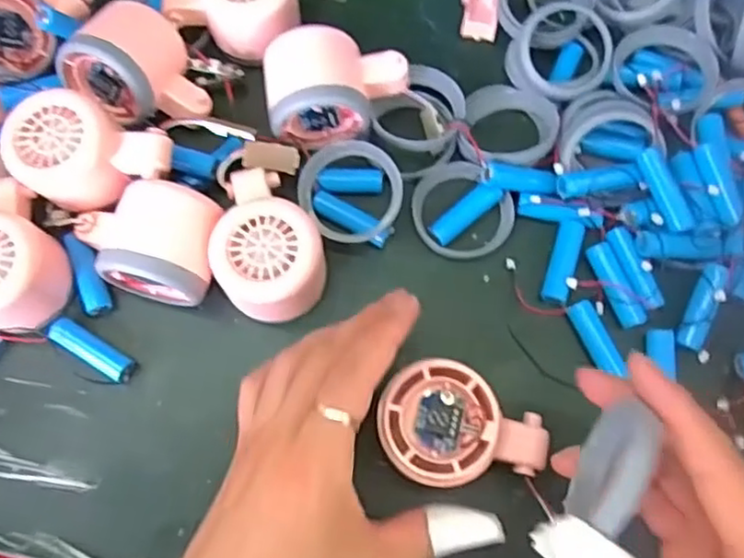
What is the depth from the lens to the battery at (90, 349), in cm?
36.9
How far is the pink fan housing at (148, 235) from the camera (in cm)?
37.2
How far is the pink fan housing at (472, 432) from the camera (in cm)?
32.6
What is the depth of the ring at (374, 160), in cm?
38.8
